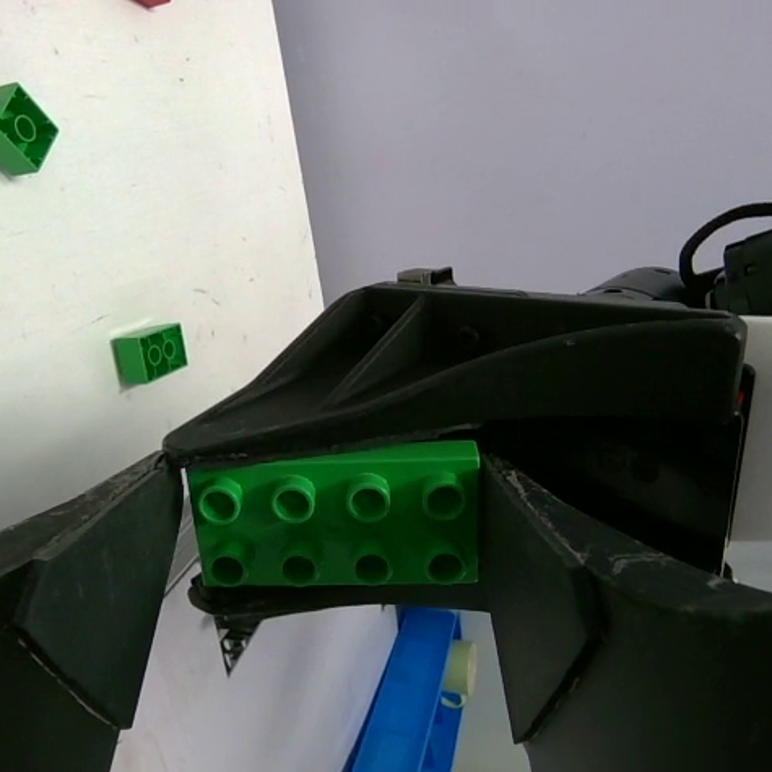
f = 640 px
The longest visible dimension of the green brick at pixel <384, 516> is 6.1 cm.
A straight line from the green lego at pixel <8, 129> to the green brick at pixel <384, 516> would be 30.8 cm long.
